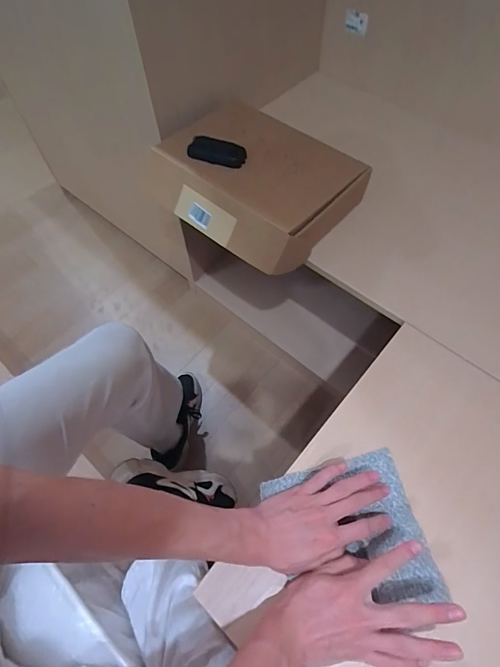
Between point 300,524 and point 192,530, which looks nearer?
point 192,530

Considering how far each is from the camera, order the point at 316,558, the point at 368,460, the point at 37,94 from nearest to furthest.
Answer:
1. the point at 316,558
2. the point at 368,460
3. the point at 37,94

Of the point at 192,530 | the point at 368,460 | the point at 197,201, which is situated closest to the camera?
the point at 192,530

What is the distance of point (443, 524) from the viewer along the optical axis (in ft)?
1.548

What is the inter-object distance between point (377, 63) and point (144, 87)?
70.1cm

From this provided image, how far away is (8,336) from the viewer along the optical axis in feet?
3.843

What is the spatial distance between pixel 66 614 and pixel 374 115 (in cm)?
138.2

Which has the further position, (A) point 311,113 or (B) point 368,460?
(A) point 311,113

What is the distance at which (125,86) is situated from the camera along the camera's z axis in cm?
73.1

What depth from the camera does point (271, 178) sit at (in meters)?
0.754

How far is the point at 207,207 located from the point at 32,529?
22.53 inches

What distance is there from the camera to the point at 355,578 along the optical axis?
0.392 meters

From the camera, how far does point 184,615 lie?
1.495ft

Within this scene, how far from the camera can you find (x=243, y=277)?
3.926ft

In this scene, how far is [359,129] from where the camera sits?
1.163 m

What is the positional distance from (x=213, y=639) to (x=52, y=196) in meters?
1.631

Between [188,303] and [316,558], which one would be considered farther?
[188,303]

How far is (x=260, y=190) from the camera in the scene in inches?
29.58

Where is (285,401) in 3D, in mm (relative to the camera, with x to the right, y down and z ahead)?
(106, 204, 1094)

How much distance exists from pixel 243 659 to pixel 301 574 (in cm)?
11.3

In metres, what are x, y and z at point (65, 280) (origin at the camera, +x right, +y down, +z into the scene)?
(-0.684, -0.198, 1.347)

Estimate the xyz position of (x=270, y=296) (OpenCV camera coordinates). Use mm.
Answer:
(70, -128, 1246)

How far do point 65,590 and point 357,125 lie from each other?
4.392ft
